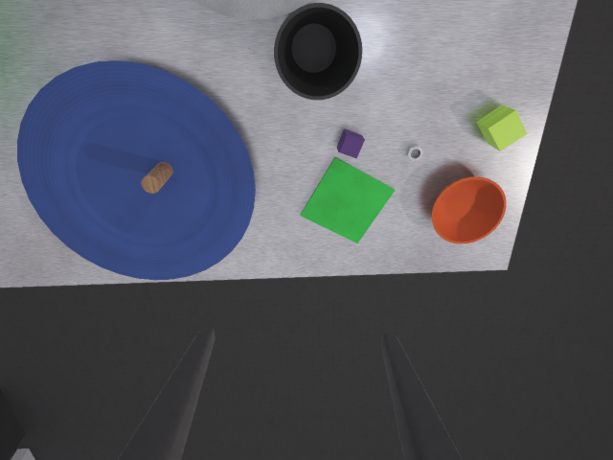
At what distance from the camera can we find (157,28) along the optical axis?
37.5cm

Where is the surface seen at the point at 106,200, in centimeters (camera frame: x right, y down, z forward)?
(-23.4, -3.4, 45.3)

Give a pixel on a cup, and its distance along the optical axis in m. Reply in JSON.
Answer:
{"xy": [318, 51], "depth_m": 0.385}

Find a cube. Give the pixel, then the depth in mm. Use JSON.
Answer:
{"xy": [502, 127], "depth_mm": 399}

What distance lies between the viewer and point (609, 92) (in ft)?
4.377

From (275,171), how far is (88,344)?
1.785 metres

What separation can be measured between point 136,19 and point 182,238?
0.778 ft

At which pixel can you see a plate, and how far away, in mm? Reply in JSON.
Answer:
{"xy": [107, 158], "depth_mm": 430}

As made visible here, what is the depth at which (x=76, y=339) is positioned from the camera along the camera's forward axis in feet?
5.879

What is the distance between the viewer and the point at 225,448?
2195mm

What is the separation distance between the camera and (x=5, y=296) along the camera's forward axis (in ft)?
5.473

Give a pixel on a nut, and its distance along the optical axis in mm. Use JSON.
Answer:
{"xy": [412, 149], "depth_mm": 429}

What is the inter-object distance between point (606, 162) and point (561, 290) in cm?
59.6

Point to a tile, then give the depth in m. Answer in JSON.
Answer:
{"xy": [347, 200], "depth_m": 0.460}

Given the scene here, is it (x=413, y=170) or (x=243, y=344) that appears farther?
(x=243, y=344)

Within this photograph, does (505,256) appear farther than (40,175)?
Yes

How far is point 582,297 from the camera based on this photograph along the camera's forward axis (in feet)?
5.750

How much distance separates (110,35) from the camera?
0.377 meters

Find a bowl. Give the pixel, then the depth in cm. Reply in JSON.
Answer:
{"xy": [468, 210], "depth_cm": 47.1}

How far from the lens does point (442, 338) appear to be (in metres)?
1.848

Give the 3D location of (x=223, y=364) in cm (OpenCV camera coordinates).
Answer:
(-40.5, 65.8, 189.0)

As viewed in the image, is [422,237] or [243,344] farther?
[243,344]

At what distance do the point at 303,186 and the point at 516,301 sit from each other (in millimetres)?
1656
